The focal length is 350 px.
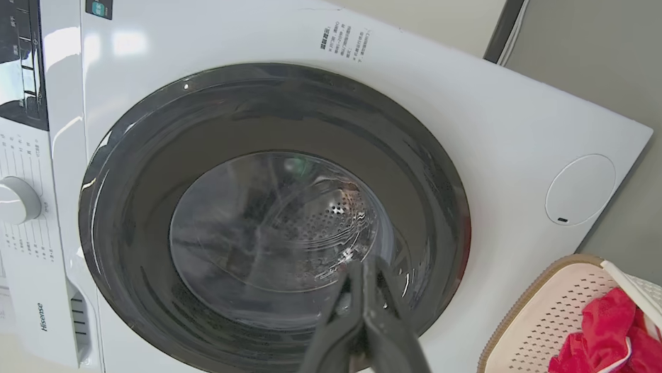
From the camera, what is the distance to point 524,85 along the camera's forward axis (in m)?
0.418

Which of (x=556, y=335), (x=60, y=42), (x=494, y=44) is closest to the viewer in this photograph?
(x=60, y=42)

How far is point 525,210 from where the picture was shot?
19.49 inches

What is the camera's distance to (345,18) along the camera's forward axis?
379 millimetres

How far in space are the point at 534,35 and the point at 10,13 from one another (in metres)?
0.893

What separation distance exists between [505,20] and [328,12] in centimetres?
58.9

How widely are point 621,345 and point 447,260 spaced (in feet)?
0.731

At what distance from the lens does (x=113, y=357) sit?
576 mm

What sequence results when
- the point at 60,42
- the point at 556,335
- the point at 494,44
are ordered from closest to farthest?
1. the point at 60,42
2. the point at 556,335
3. the point at 494,44

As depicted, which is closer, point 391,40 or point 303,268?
point 391,40

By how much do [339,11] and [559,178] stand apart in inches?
14.74

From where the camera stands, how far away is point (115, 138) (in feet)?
1.255

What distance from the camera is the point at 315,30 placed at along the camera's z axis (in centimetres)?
38.3

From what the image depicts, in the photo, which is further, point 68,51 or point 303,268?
point 303,268

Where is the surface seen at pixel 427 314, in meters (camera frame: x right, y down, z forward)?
(0.148, 0.198, 0.518)

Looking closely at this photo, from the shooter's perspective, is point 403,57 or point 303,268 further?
point 303,268

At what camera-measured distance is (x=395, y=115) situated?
38.2 centimetres

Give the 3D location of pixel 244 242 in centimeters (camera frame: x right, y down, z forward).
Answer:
(-12.8, 8.4, 52.8)

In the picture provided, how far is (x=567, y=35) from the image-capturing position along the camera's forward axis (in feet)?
2.199

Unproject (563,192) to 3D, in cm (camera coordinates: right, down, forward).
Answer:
(34.3, 0.8, 48.6)

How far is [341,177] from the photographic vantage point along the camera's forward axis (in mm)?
481

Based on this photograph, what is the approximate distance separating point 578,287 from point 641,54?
38.8 cm

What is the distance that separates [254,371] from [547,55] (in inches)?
32.73
